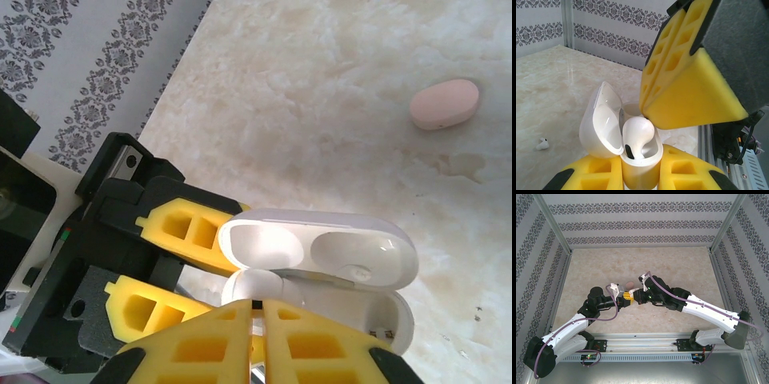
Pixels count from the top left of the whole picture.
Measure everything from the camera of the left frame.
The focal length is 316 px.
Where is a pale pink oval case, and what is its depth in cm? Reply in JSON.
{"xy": [446, 104], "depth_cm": 30.2}
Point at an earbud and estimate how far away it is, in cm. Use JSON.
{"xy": [259, 285], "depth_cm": 9.8}
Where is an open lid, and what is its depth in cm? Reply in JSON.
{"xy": [320, 249], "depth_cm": 9.4}
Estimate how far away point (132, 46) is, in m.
0.602
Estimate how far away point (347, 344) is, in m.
0.065
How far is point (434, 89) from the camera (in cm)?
31.3
